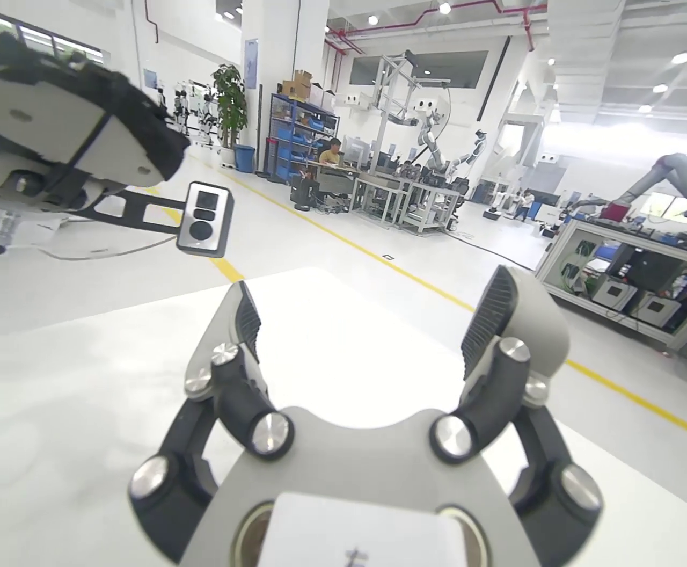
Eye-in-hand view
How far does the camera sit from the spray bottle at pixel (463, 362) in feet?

I'd need a view that shows the spray bottle, and this one doesn't.

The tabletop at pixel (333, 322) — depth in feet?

Looks like 1.7 ft.

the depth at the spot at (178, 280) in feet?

The depth is 5.2 ft.

